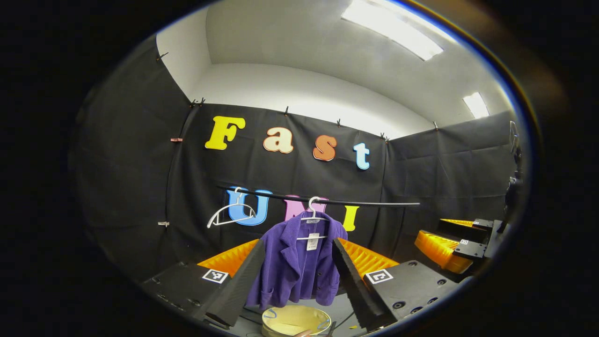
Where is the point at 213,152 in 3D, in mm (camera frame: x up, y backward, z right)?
(163, -997, -664)

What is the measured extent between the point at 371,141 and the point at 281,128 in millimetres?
896

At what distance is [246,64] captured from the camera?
165.0 cm

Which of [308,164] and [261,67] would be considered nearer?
[308,164]

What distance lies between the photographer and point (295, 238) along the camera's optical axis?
50.4cm

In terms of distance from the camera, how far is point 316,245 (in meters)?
0.572

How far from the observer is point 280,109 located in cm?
123.7

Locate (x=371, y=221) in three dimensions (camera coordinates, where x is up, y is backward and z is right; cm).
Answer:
(-52.7, -122.2, 66.7)

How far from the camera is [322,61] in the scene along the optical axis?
1573mm

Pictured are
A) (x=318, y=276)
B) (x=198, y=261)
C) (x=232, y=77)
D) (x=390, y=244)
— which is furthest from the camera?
(x=232, y=77)

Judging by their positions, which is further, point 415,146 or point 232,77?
point 232,77

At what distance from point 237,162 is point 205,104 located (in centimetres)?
74.9

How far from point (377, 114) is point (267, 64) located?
1.852m

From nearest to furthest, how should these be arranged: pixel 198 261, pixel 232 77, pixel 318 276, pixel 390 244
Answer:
1. pixel 318 276
2. pixel 198 261
3. pixel 390 244
4. pixel 232 77

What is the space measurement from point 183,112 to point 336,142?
1.405 metres

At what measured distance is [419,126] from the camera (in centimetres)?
183.7

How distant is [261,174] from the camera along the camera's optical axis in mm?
1061

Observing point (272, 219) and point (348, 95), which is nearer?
point (272, 219)

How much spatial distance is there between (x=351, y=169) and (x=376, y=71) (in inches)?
67.58

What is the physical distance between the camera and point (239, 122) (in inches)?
42.66

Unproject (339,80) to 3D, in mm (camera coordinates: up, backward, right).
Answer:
(1606, -1858, 616)

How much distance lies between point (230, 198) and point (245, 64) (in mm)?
2258

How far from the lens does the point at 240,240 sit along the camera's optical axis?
37.51 inches
